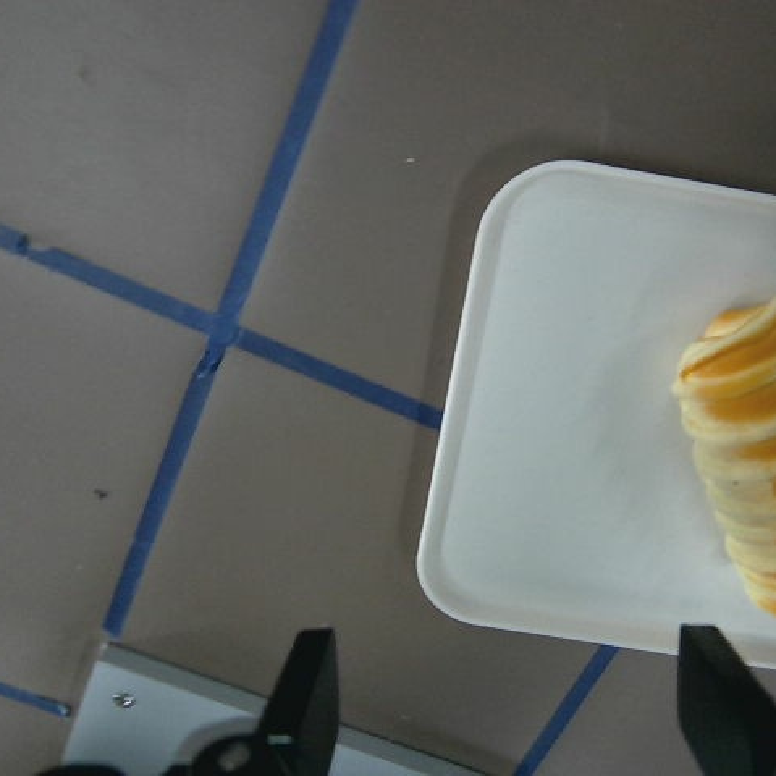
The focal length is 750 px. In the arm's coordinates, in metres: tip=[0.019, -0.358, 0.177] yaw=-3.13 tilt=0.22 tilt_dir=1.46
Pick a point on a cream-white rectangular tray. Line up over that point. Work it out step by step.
Cream-white rectangular tray: at (569, 526)
Spot straight below the gripper: (486, 387)
Offset right in the image ≈ 0.038 m
Offset up in the image ≈ -0.071 m
Image right, in the arm's axes = (cos(yaw), sin(yaw)) = (cos(-3.13), sin(-3.13)) = (-1.000, -0.012)
Image up, in the arm's axes = (-sin(yaw), cos(yaw)) = (0.012, -1.000)
Move = offset right * image right + offset up * image up = 0.038 * (-1.000, -0.012) + (-0.071) * (0.012, -1.000) = (-0.039, 0.071) m
Target = tip + move = (0.019, -0.358) + (-0.039, 0.071) = (-0.020, -0.287) m
Length of the move = sqrt((-0.039)^2 + 0.071^2) = 0.081 m
Lined up before moving (within 0.02 m)? 0.081 >= 0.02, so no
